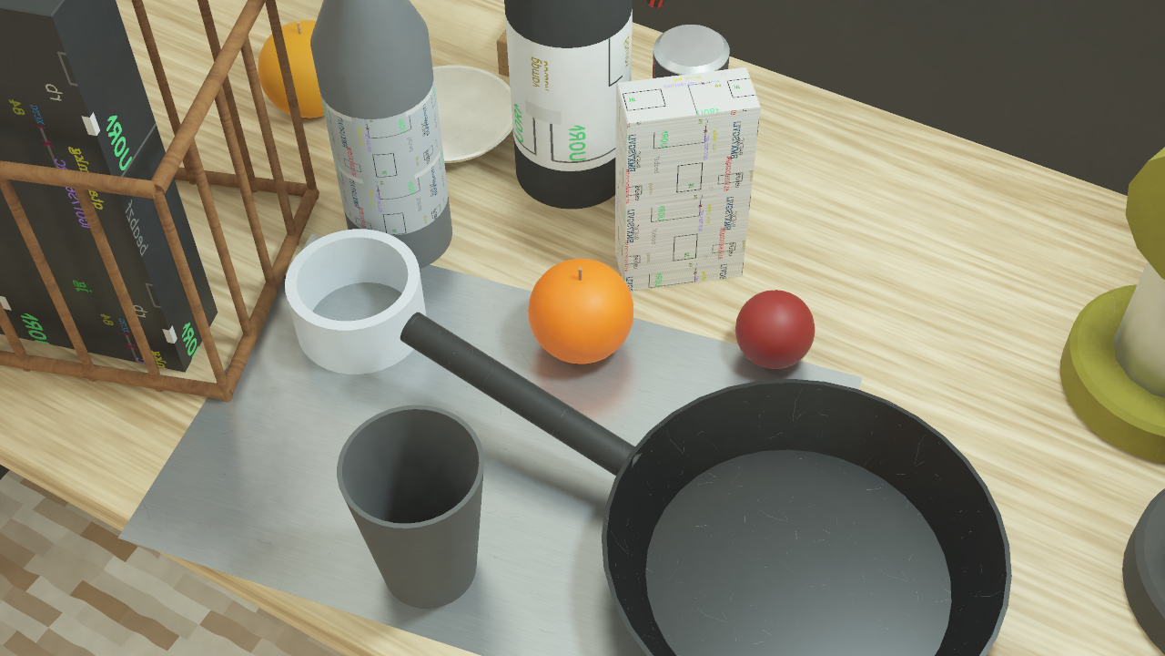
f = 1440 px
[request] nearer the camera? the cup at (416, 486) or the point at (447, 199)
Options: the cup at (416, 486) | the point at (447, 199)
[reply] the cup at (416, 486)
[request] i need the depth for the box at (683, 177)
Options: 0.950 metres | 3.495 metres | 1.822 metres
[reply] 0.950 metres
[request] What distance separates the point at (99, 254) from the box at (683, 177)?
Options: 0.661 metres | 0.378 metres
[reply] 0.378 metres
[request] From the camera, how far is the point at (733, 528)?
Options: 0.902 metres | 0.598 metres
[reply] 0.902 metres
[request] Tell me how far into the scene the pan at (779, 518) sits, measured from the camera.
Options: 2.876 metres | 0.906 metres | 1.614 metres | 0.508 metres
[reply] 0.906 metres
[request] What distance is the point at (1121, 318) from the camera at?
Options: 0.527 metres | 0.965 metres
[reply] 0.965 metres
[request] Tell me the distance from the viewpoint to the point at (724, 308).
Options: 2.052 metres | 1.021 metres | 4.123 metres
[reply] 1.021 metres
